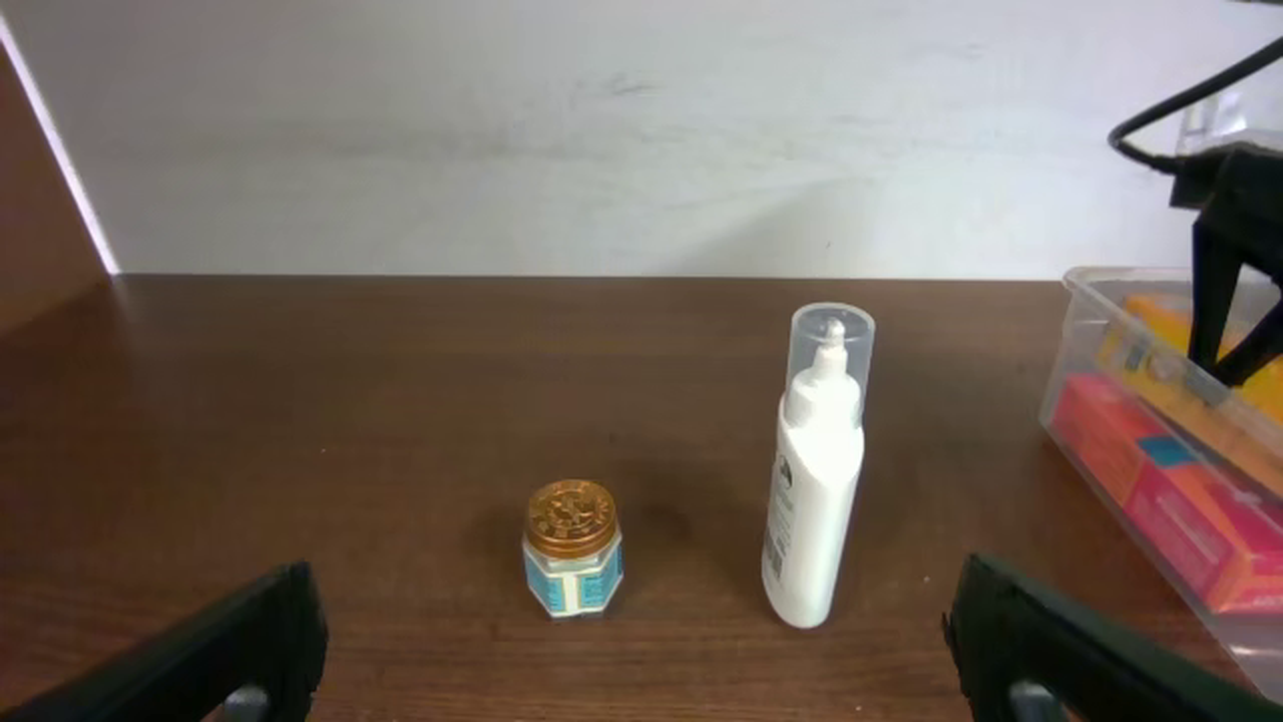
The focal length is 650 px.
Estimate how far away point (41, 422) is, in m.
0.434
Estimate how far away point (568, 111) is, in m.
0.561
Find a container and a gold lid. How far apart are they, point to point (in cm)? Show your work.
Container: at (1165, 438), depth ≈ 31.0 cm
Gold lid: at (572, 524), depth ≈ 27.3 cm
Gap in the image plane ≈ 28.3 cm
Depth gap = 31.0 − 27.3 = 3.7 cm
Straight-line distance = √(gap in the image plane² + depth gap²) = √(28.3² + 3.7²) = 28.5 cm
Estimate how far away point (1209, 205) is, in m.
0.279
